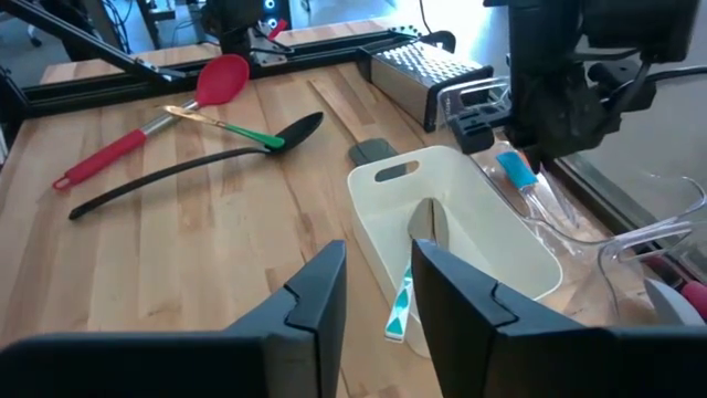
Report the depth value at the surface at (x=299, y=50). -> The surface at (x=299, y=50) sits about 71 centimetres away.
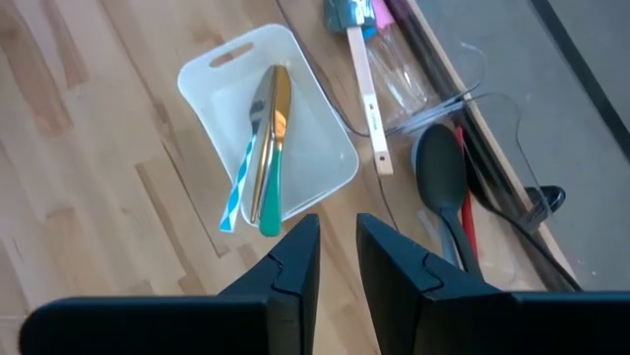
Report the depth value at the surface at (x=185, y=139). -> The surface at (x=185, y=139) sits about 41 centimetres away.
